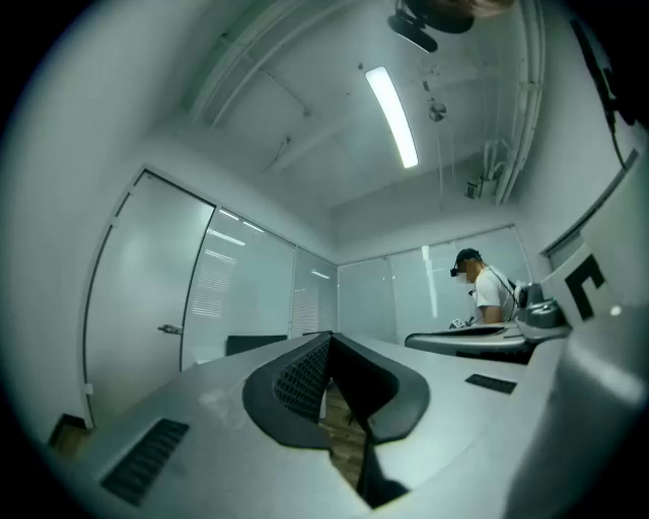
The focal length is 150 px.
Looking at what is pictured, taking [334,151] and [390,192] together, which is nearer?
[334,151]

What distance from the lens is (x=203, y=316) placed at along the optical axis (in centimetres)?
118.3

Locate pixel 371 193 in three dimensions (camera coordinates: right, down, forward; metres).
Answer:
(1.045, -1.533, 3.311)

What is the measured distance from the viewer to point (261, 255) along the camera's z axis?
1899 mm

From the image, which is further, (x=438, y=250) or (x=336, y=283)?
(x=336, y=283)

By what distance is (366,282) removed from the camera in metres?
2.908

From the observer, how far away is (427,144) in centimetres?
194.3

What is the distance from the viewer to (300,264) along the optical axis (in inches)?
97.98

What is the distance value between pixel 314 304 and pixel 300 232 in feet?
4.175

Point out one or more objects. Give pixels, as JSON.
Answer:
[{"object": "door", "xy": [141, 293]}]

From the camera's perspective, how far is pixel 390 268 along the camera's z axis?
270.9cm

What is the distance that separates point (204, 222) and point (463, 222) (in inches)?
147.14

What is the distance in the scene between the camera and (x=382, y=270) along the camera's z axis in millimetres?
2791

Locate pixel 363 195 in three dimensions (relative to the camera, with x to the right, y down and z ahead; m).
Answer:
(0.835, -1.446, 3.255)

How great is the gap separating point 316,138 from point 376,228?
6.588 ft

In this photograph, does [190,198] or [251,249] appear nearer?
[190,198]

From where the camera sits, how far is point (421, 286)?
2.308 m

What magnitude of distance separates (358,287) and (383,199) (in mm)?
1974
